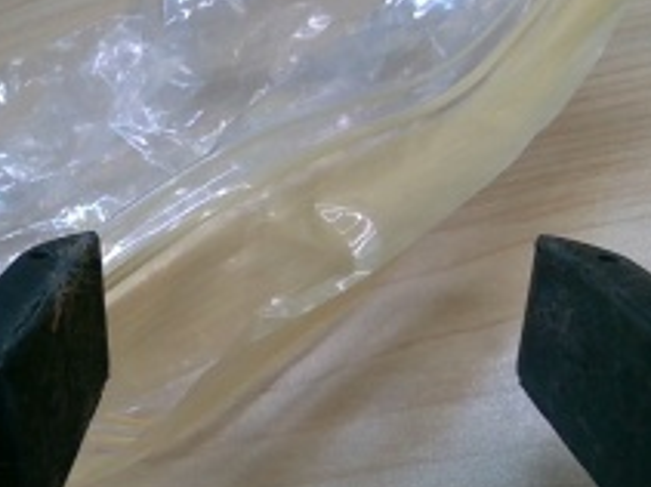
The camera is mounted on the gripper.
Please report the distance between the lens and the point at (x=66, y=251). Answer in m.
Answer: 0.093
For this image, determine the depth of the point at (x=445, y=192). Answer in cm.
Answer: 13.6
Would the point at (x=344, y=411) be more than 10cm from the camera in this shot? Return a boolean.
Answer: True
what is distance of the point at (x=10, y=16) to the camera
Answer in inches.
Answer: 10.9
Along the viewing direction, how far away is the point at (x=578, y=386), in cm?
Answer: 9.0
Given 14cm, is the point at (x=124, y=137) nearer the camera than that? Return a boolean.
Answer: False
